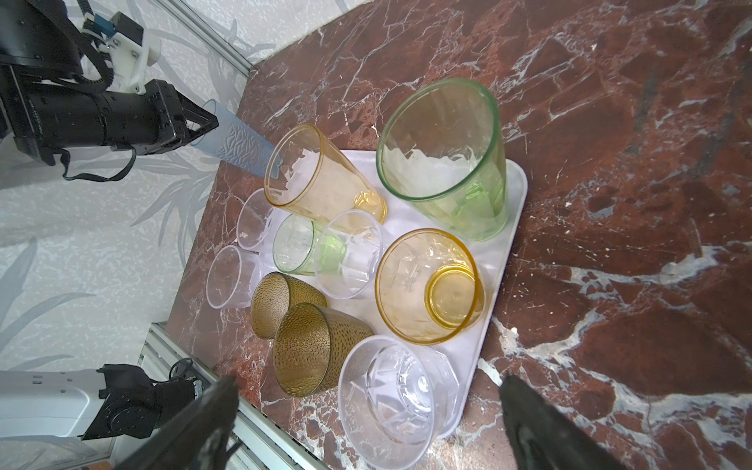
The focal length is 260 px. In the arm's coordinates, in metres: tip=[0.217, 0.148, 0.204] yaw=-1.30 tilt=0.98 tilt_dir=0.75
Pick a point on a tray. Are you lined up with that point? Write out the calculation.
Tray: pixel (489, 252)
Where the gripper would land if lowered straight down: (488, 363)
Gap right in the image ≈ 0.017 m
Gap up in the image ≈ 0.097 m
Image right, in the arm's axes = (cos(yaw), sin(yaw)) = (cos(-1.30), sin(-1.30)) = (0.267, -0.964)
Image up, in the arm's axes = (-sin(yaw), cos(yaw)) = (0.964, 0.267)
Move = gap right × image right + gap up × image up = 0.017 × (0.267, -0.964) + 0.097 × (0.964, 0.267) = (0.098, 0.010) m
Target = tip + move = (0.217, 0.148) + (0.098, 0.010) = (0.315, 0.158) m
Length of the move = √(0.098² + 0.010²) = 0.099 m
Lined up (within 0.02 m)? 0.099 ≥ 0.02, so no
